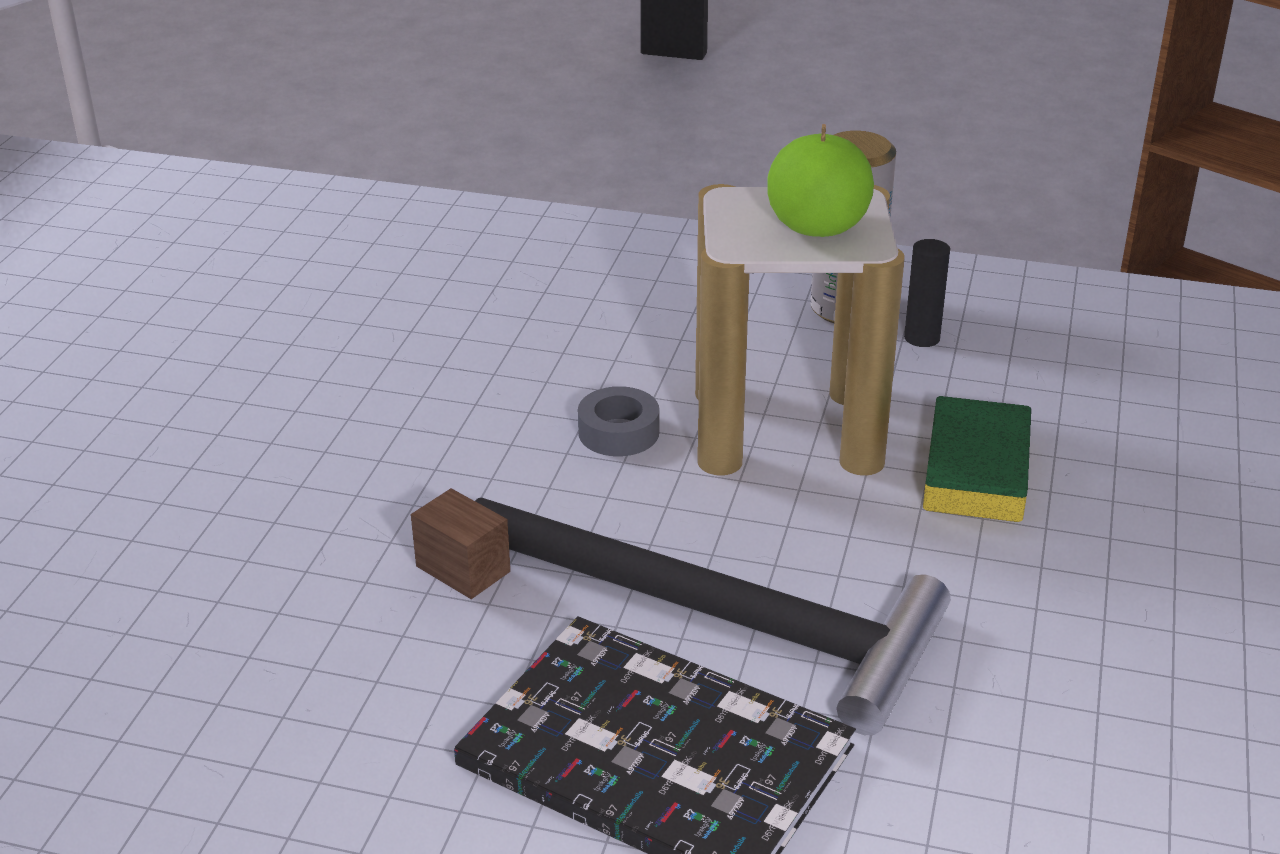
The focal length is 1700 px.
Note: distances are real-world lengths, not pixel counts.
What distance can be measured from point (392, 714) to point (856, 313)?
36.5 cm

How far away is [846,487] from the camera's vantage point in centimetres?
108.5

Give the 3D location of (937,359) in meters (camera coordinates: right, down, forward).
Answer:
(0.211, -0.048, 1.207)

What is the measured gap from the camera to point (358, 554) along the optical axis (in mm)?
1033

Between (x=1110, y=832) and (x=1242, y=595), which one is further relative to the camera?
(x=1242, y=595)

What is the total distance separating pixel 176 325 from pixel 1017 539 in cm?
62.4

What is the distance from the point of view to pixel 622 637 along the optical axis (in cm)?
95.2

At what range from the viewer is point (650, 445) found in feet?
3.677

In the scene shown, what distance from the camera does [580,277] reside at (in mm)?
1304

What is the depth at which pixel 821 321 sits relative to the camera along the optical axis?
124.9 centimetres

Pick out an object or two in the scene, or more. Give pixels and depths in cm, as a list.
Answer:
- hammer (756, 608): 95.9 cm

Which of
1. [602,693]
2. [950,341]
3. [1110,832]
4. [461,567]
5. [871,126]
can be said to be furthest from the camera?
[871,126]

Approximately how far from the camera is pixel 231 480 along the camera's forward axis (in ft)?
3.591

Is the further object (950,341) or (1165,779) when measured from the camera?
(950,341)

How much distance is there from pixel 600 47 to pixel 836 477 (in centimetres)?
273.7

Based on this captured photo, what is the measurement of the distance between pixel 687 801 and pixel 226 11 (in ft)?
11.022

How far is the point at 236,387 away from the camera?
3.879 ft

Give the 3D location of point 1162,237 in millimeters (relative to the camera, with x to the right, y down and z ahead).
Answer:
(735, -266, 2394)
